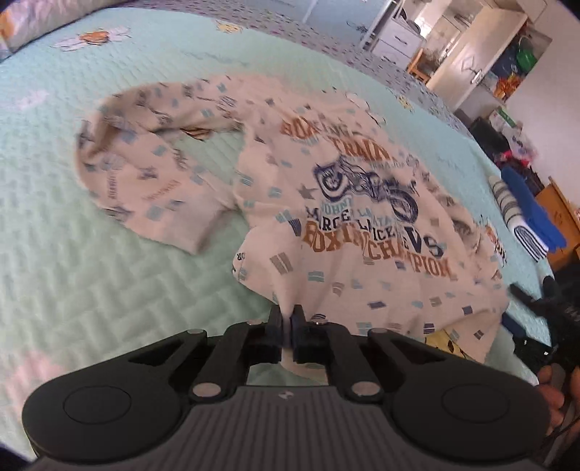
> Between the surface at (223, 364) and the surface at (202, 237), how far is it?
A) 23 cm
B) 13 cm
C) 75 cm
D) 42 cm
B)
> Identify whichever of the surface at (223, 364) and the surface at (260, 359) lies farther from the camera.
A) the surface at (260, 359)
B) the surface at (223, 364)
A)
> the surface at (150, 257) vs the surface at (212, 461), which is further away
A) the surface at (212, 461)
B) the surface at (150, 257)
B)
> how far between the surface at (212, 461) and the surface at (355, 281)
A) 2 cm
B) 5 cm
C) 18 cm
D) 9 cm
C)
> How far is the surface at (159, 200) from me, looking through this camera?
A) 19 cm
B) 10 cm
A)
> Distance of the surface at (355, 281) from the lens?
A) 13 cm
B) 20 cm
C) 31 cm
B)
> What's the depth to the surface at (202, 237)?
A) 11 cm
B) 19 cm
B)
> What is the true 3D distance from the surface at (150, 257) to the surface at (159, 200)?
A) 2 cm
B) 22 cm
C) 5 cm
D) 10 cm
C)
